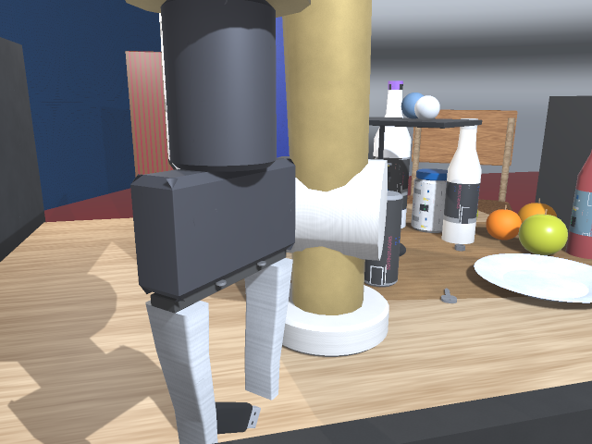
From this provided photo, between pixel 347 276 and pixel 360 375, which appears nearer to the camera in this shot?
pixel 360 375

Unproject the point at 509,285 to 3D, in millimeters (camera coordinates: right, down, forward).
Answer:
(305, 91, 663)

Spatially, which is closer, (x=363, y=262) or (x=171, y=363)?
(x=171, y=363)

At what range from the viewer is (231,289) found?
658mm

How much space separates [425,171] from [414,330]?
1.567 feet

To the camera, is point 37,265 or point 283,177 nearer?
point 283,177

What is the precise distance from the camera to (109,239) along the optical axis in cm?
89.7

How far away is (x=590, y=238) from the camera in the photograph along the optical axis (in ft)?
2.584

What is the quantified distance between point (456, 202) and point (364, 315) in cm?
44.6

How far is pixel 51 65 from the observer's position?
3.769 m

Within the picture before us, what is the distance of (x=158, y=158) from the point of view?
8.442ft

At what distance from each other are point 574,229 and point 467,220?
0.176 metres

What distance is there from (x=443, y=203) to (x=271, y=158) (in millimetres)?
775

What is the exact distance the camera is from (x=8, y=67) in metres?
0.855

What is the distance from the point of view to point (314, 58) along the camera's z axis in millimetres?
412

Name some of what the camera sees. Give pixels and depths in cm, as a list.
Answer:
- bottle [462,190]: 85.1 cm
- USB stick [236,416]: 26.1 cm

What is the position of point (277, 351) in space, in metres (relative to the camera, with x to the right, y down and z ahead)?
(-0.011, 0.078, 0.277)

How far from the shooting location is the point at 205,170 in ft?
0.681
